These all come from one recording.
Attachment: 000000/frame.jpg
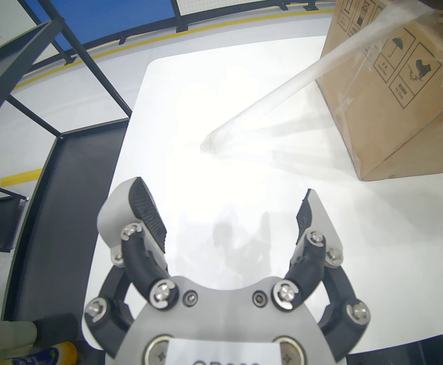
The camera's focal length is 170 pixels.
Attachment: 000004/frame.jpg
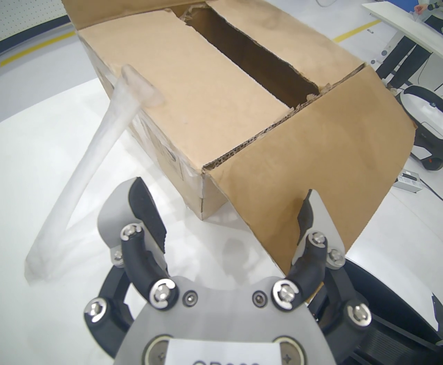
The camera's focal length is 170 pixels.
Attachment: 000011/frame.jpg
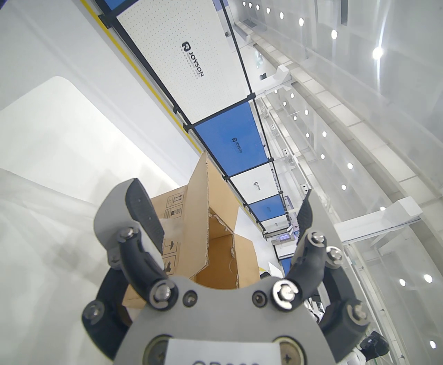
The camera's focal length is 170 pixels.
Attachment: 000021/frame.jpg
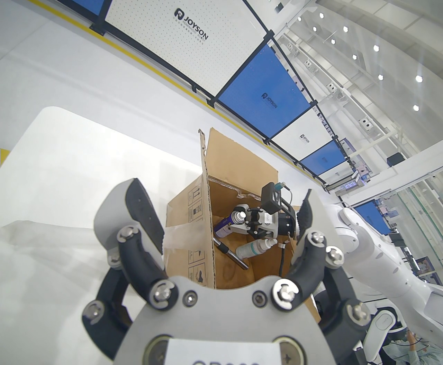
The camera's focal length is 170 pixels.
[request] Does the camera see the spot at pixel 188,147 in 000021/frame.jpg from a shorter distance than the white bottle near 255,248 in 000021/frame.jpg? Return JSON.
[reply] {"estimate": false}
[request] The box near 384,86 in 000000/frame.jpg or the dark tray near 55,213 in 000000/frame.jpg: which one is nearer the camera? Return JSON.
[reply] {"estimate": "box"}
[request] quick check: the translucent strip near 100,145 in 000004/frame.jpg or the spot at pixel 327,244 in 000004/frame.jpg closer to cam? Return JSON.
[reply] {"estimate": "spot at pixel 327,244 in 000004/frame.jpg"}
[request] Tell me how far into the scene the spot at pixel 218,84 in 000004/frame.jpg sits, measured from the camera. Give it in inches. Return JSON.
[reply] {"estimate_in": 6.4}
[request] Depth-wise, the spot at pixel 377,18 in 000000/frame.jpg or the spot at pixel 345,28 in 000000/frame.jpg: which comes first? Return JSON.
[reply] {"estimate": "spot at pixel 377,18 in 000000/frame.jpg"}
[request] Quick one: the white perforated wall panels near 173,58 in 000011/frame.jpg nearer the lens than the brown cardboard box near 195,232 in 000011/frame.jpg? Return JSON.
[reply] {"estimate": false}
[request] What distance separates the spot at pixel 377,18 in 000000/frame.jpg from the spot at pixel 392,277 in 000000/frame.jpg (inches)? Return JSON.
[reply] {"estimate_in": 10.9}
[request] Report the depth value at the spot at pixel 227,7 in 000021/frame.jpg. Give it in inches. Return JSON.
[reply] {"estimate_in": 61.6}
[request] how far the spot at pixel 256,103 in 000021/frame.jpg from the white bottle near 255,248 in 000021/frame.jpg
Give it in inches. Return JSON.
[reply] {"estimate_in": 101.1}
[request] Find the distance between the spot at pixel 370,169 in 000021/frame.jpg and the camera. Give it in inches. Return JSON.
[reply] {"estimate_in": 230.2}
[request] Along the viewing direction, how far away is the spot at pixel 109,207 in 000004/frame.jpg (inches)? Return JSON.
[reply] {"estimate_in": 3.1}
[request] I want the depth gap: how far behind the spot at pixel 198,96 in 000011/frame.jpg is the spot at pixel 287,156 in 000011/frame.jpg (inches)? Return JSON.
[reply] {"estimate_in": 223.6}
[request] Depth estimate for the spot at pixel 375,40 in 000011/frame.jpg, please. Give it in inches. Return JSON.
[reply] {"estimate_in": 199.8}
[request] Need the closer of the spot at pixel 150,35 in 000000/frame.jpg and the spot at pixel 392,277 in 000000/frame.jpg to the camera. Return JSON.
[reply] {"estimate": "spot at pixel 392,277 in 000000/frame.jpg"}
